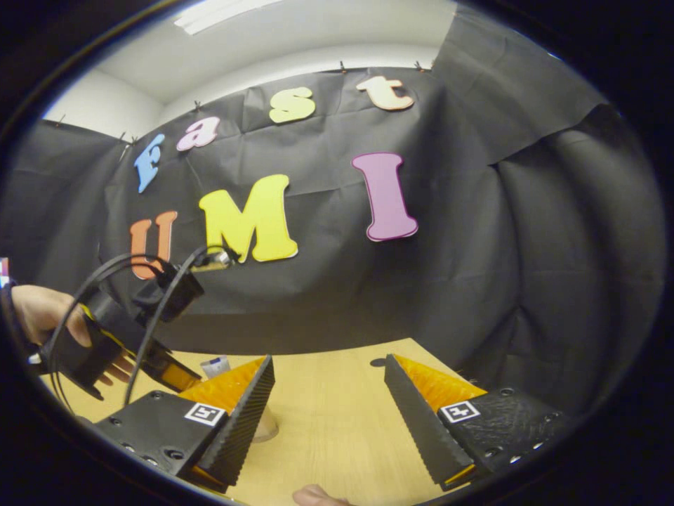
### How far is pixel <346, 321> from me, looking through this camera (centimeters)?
roughly 55.9 centimeters

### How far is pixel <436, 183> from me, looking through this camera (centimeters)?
roughly 47.8 centimeters

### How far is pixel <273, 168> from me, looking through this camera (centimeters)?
roughly 56.8 centimeters

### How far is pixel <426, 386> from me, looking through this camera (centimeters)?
roughly 8.5 centimeters

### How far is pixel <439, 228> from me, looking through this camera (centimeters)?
roughly 49.2 centimeters

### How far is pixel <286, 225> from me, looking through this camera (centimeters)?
roughly 56.6 centimeters

